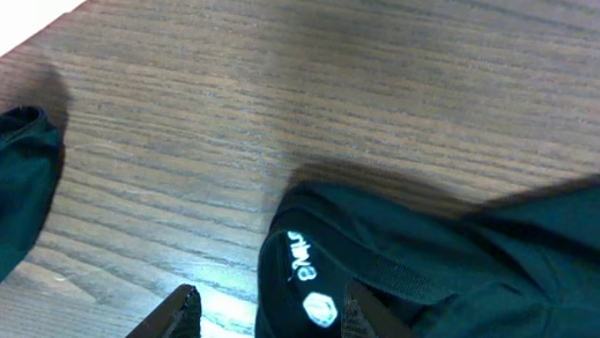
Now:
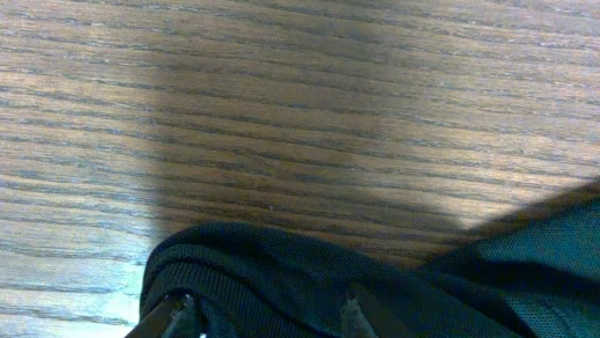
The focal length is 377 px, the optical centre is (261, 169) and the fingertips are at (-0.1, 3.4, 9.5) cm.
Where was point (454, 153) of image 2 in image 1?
[488, 148]
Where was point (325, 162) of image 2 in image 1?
[400, 146]
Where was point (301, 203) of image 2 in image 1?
[382, 170]
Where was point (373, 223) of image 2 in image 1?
[430, 189]
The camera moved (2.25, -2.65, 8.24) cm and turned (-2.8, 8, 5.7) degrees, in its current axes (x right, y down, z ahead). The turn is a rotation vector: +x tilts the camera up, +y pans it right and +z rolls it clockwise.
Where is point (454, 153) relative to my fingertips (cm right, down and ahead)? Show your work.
Match in image 1: (488, 148)
Lens distortion: small
Without the rotation = (488, 148) rotated by (2.8, -8, -5.7) degrees = (419, 113)
Shift in y = 113 − 153 = -40 px
Pixels from centre = 113 − 169 = -56 px
Depth = (focal length × move down − pixels from centre × move ahead) / shift = (377 × (-2.65) − (-56) × 8.24) / (-40) = (-999.05 − (-461.44)) / (-40) = -537.61 / (-40) = 13.4 cm
Right of the camera = (x − centre x) × depth / focal length = (454 − 261) × 13.4 / 377 = 6.9 cm
Down from the camera = (y − centre y) × depth / focal length = (153 − 169) × 13.4 / 377 = -0.6 cm
Offset = (right, down, depth) − fingertips = (6.9, -0.6, 13.4) − (-0.1, 3.4, 9.5) = (7.0, -4.0, 3.9) cm
Would the fingertips close on that exact spot? no
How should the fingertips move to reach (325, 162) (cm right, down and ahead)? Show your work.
Match in image 1: (400, 146)
Lens distortion: small
Without the rotation = (400, 146) rotated by (2.8, -8, -5.7) degrees = (340, 118)
Shift in y = 118 − 162 = -44 px
Pixels from centre = 118 − 169 = -51 px
Depth = (focal length × move down − pixels from centre × move ahead) / shift = (377 × (-2.65) − (-51) × 8.24) / (-44) = (-999.05 − (-420.24)) / (-44) = -578.81 / (-44) = 13.2 cm
Right of the camera = (x − centre x) × depth / focal length = (325 − 261) × 13.2 / 377 = 2.2 cm
Down from the camera = (y − centre y) × depth / focal length = (162 − 169) × 13.2 / 377 = -0.2 cm
Offset = (right, down, depth) − fingertips = (2.2, -0.2, 13.2) − (-0.1, 3.4, 9.5) = (2.3, -3.6, 3.7) cm
Would the fingertips close on that exact spot? no
